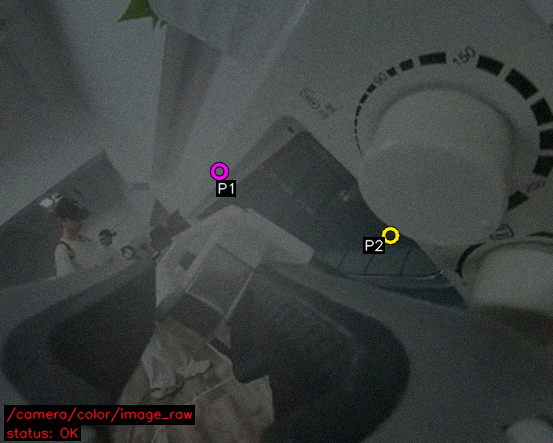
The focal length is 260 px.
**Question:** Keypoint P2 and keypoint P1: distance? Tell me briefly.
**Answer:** approx 22.4 centimeters

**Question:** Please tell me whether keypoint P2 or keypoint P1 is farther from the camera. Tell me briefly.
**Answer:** Keypoint P2, I'd say.

